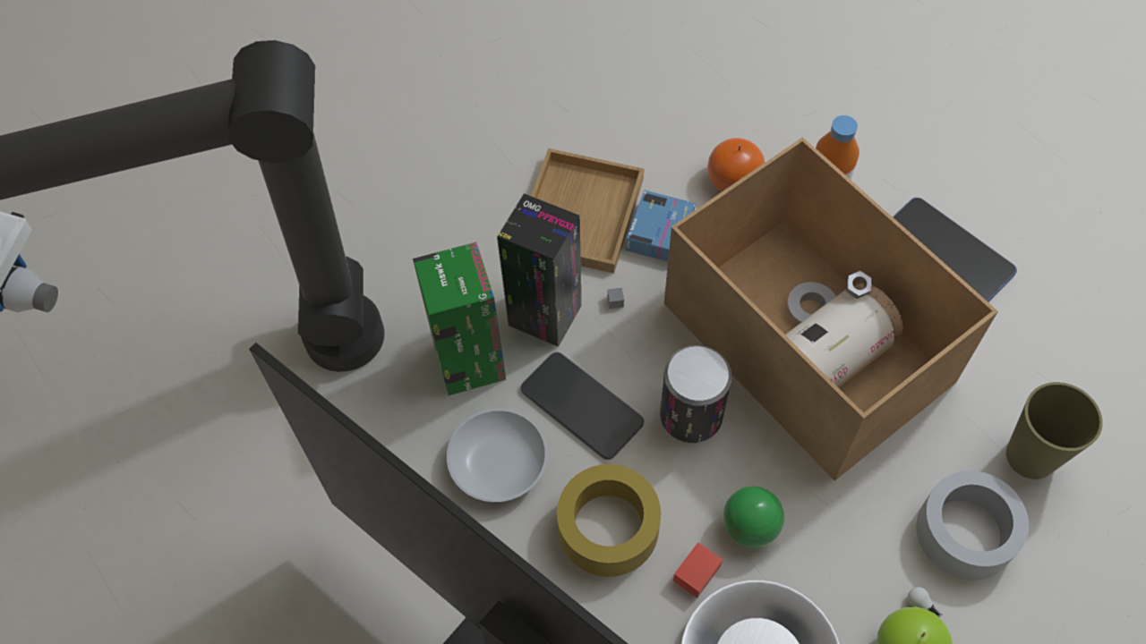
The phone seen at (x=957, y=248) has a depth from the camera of 1.50 m.
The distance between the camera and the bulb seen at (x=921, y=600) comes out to 1.27 m.
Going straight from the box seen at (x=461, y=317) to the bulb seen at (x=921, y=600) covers 0.57 m.
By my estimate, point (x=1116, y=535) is 1.32 m from the camera.
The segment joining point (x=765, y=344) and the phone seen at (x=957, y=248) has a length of 0.36 m.
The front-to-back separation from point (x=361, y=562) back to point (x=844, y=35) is 0.37 m.
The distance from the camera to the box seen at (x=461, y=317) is 1.28 m.
